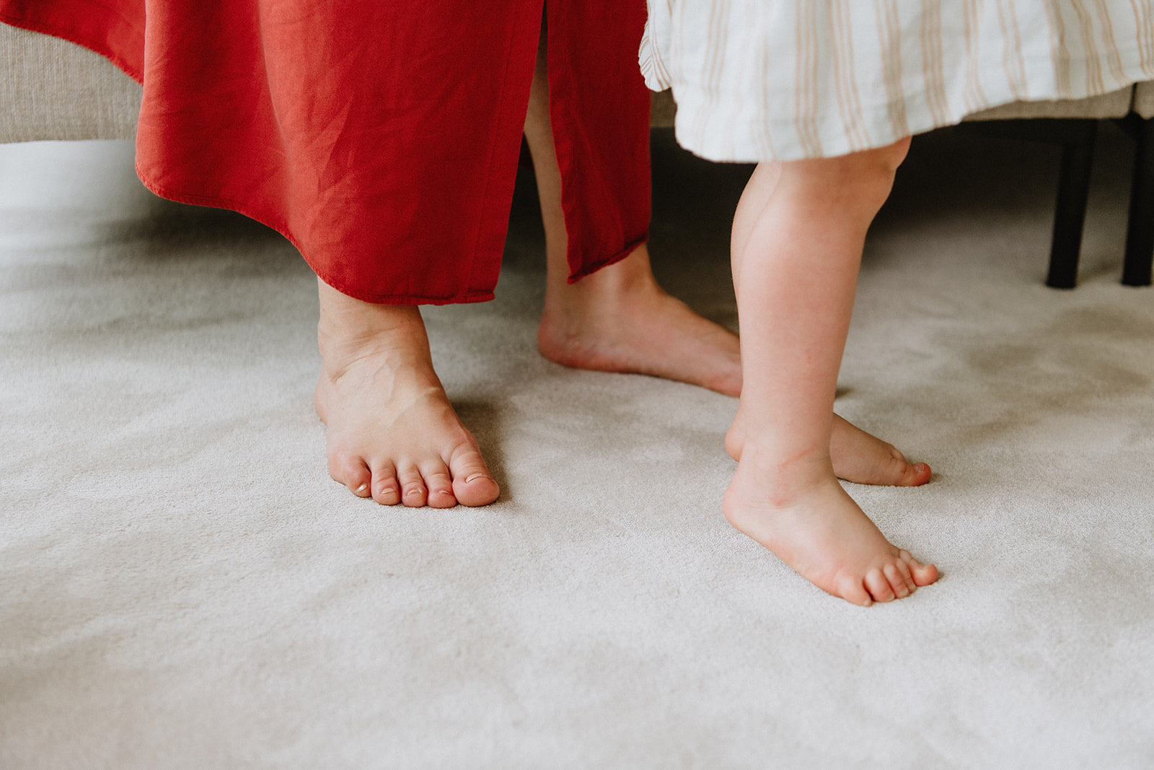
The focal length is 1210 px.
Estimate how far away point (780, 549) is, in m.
0.63
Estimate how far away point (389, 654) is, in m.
0.57
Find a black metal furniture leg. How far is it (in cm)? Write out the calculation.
Pixel: (1071, 206)
Edge pixels: (1059, 288), (1084, 121)
Apparent size = sqrt((1084 - 1059)**2 + (288 - 121)**2) = 169 px
Actual size ~ 14.0 cm
Distance from the camera = focal length * actual size / apparent size = 1210 * 14.0 / 169 = 100.2 cm
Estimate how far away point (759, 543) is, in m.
0.65
